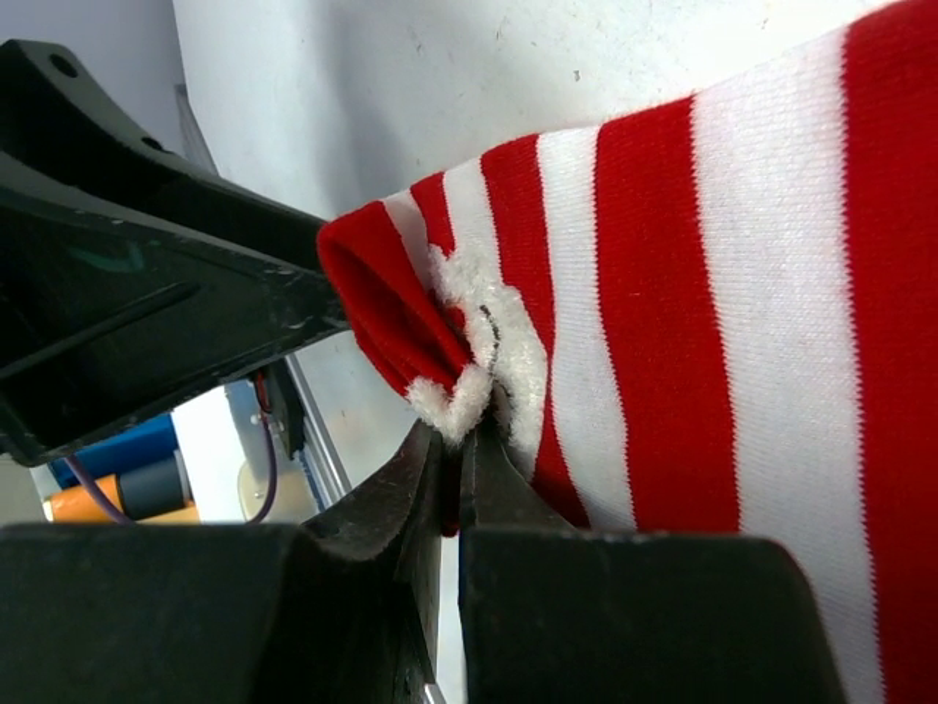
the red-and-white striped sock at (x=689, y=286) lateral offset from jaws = right by 3.3 cm
